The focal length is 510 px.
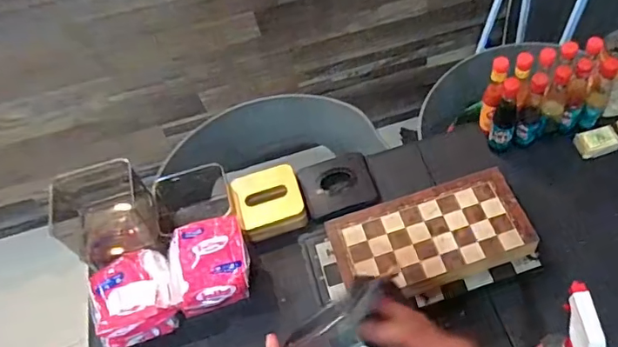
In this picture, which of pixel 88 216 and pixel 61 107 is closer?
pixel 88 216

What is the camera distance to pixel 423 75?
1.75m

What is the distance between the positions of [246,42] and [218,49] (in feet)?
0.28

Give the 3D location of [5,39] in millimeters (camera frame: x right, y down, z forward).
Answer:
(-753, -336, 1469)

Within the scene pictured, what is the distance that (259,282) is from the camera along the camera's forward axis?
2.717 feet

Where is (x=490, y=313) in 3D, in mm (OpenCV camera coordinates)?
(269, 207, 704)

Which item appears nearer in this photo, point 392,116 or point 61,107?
point 61,107

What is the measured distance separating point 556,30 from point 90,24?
123.6 cm

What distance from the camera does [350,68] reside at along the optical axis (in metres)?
1.73

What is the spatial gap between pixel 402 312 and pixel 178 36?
4.388ft

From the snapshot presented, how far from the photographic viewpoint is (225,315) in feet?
2.64

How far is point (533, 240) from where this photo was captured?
2.234 feet

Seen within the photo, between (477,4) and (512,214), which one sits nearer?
(512,214)

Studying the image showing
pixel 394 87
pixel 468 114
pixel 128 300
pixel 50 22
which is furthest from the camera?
pixel 394 87

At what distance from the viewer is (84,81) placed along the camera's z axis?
1562 mm

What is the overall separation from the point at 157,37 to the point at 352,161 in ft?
2.85

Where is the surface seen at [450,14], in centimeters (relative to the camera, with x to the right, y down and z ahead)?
(46.1, -51.1, 160.6)

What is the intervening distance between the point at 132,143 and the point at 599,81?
1.35m

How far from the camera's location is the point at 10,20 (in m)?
1.43

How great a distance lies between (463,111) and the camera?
3.360 ft

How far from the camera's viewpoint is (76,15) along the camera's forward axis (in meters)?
1.41

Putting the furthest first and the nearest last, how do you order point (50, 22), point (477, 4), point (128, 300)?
point (477, 4)
point (50, 22)
point (128, 300)

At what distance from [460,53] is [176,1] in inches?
34.98
